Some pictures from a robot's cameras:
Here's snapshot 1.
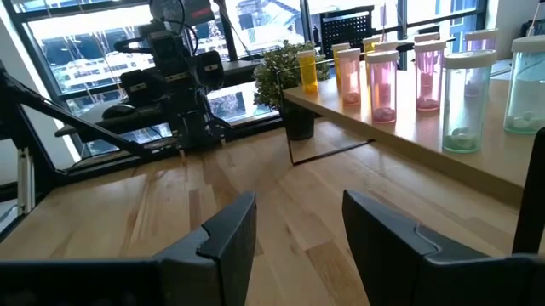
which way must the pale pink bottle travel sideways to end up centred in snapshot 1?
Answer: Left.
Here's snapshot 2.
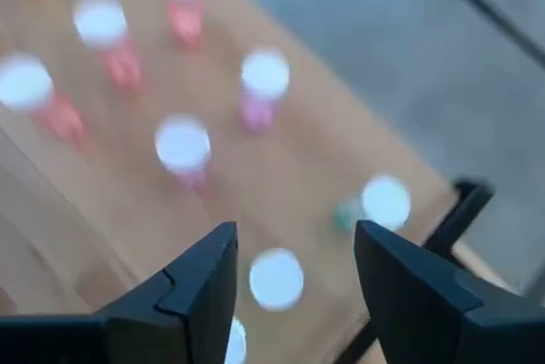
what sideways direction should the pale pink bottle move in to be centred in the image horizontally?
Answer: Right.
